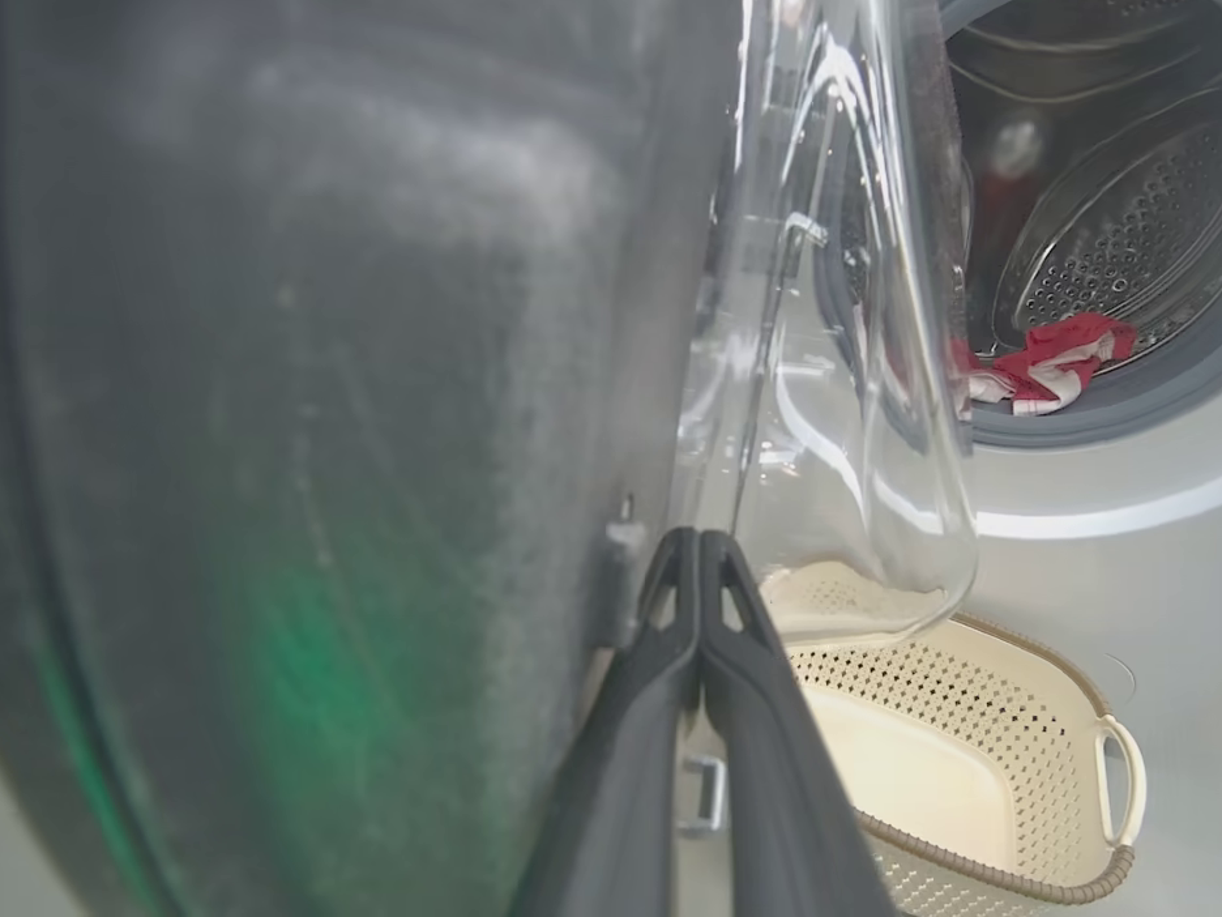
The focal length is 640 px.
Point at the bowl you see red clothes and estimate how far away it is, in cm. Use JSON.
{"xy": [1051, 365], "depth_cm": 45.8}
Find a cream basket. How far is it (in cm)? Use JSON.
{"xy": [1002, 689], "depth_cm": 51.6}
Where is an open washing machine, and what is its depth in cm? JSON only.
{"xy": [1221, 499], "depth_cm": 42.7}
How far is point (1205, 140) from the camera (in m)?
0.358
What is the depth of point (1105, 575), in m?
0.486
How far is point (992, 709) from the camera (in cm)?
52.0
